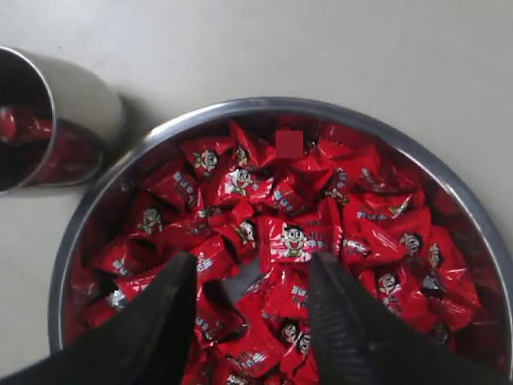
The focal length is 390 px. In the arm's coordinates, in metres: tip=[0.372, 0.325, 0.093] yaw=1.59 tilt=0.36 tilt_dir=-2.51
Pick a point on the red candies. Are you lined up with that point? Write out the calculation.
Red candies: at (292, 236)
Where the gripper would land: (284, 230)
Error right in the image: about 0.004 m
Error up in the image: about -0.003 m
Image right, in the arm's axes = (cos(yaw), sin(yaw)) = (cos(1.59), sin(1.59)) = (-0.019, 1.000)
Image up, in the arm's axes = (-sin(yaw), cos(yaw)) = (-1.000, -0.019)
Move = error right * image right + error up * image up = 0.004 * (-0.019, 1.000) + (-0.003) * (-1.000, -0.019) = (0.003, 0.004) m
Goal = tip + move = (0.372, 0.325) + (0.003, 0.004) = (0.375, 0.329) m
Distance to move = sqrt(0.003^2 + 0.004^2) = 0.005 m
Lined up (within 0.02 m)? 0.005 < 0.02, so yes
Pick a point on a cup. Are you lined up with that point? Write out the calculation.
Cup: at (77, 105)
Where the gripper would land: (284, 230)
Error right in the image: about -0.091 m
Error up in the image: about 0.057 m
Image right, in the arm's axes = (cos(yaw), sin(yaw)) = (cos(1.59), sin(1.59)) = (-0.019, 1.000)
Image up, in the arm's axes = (-sin(yaw), cos(yaw)) = (-1.000, -0.019)
Move = error right * image right + error up * image up = -0.091 * (-0.019, 1.000) + 0.057 * (-1.000, -0.019) = (-0.055, -0.092) m
Goal = tip + move = (0.372, 0.325) + (-0.055, -0.092) = (0.317, 0.233) m
Distance to move = sqrt((-0.055)^2 + (-0.092)^2) = 0.107 m
Lined up (within 0.02 m)? 0.107 >= 0.02, so no
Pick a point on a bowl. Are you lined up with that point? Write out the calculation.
Bowl: at (473, 217)
Where the gripper would land: (284, 230)
Error right in the image: about 0.085 m
Error up in the image: about 0.010 m
Image right, in the arm's axes = (cos(yaw), sin(yaw)) = (cos(1.59), sin(1.59)) = (-0.019, 1.000)
Image up, in the arm's axes = (-sin(yaw), cos(yaw)) = (-1.000, -0.019)
Move = error right * image right + error up * image up = 0.085 * (-0.019, 1.000) + 0.010 * (-1.000, -0.019) = (-0.012, 0.085) m
Goal = tip + move = (0.372, 0.325) + (-0.012, 0.085) = (0.360, 0.410) m
Distance to move = sqrt((-0.012)^2 + 0.085^2) = 0.086 m
Lined up (within 0.02 m)? 0.086 >= 0.02, so no
